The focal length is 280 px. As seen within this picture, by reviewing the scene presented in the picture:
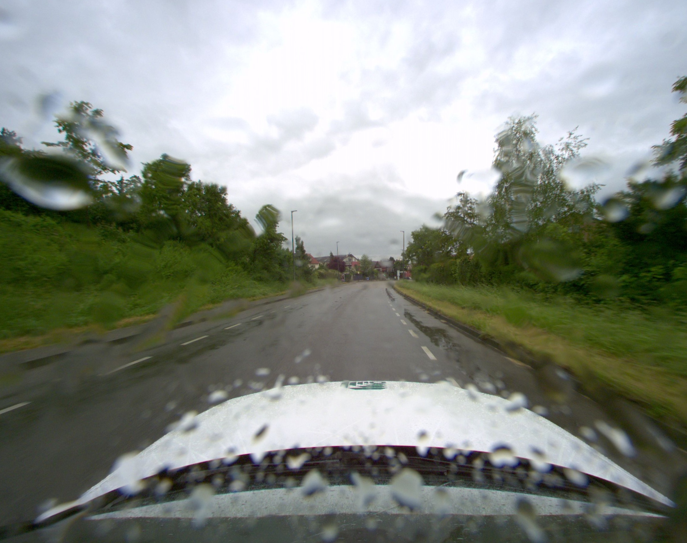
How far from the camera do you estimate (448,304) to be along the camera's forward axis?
1171 cm

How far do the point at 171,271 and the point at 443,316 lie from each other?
13.5 metres

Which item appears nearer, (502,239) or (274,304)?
(502,239)

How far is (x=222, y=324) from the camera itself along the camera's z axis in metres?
9.19

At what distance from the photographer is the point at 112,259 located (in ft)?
42.7

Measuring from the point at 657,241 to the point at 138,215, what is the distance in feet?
88.5

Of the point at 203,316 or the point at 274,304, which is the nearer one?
the point at 203,316

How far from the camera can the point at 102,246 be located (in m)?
15.0

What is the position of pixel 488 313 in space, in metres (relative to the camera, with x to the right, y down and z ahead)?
(4.47, 1.26, 8.35)

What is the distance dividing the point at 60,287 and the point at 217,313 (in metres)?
5.07

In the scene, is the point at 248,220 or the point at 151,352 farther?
the point at 248,220

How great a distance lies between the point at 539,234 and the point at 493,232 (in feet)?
6.87

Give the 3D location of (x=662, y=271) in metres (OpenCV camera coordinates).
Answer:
(8.12, 0.00, 6.66)

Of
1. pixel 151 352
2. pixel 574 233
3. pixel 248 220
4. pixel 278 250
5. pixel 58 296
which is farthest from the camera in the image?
pixel 248 220

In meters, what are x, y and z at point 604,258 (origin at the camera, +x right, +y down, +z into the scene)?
(8.35, -0.40, 8.49)

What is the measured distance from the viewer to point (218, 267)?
804 inches

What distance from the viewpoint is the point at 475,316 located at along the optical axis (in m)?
7.70

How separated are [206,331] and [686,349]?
9413mm

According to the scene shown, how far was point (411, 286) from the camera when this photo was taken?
26260mm

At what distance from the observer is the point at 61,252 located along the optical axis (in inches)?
498

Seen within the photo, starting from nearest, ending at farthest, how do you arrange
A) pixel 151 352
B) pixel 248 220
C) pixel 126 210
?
pixel 151 352, pixel 126 210, pixel 248 220

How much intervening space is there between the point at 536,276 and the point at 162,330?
46.0 ft

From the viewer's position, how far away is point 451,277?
26.5 m
